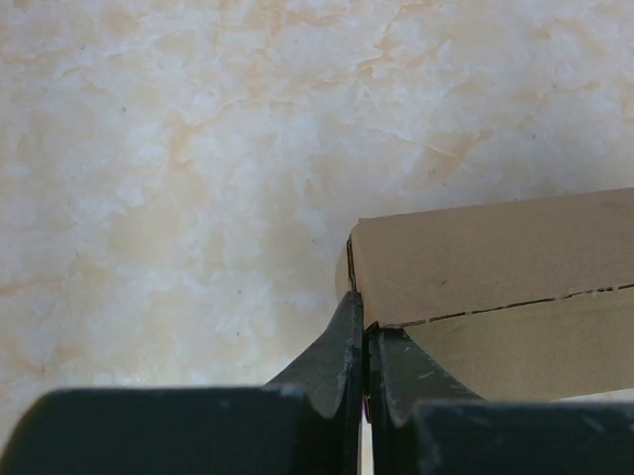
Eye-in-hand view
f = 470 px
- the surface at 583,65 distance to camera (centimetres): 36
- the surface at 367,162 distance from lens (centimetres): 35
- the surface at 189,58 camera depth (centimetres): 37
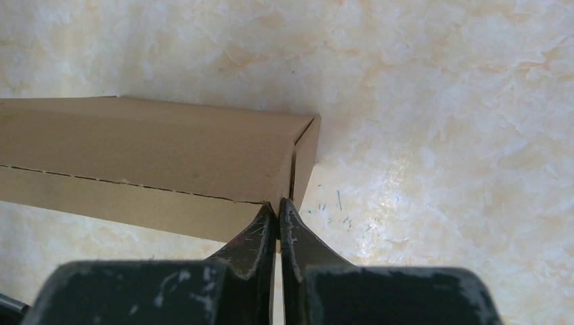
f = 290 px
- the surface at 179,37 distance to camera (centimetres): 35
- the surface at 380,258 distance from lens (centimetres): 35
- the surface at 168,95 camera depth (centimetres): 36
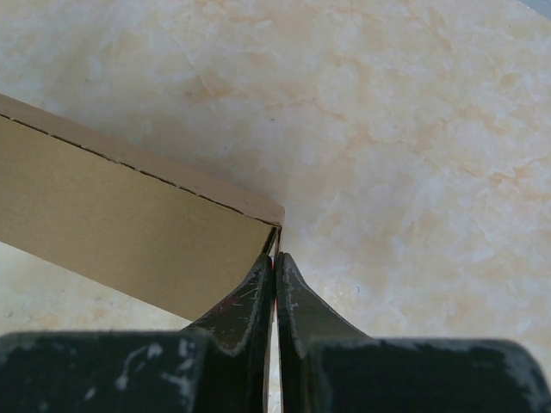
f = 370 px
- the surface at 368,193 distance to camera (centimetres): 37
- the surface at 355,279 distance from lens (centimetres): 37
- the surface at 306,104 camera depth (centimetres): 37
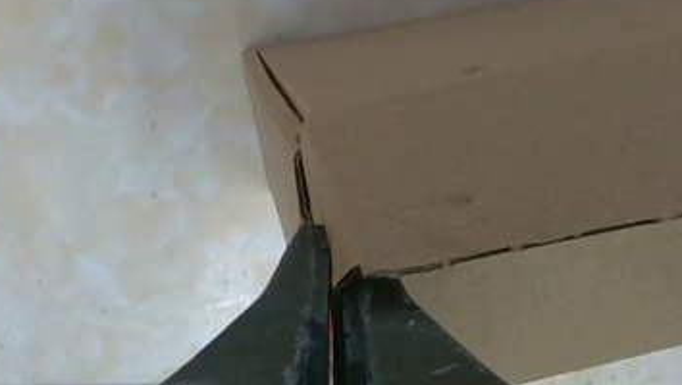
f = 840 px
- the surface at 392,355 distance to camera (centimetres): 9
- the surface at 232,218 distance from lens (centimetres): 35
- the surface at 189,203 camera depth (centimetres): 35
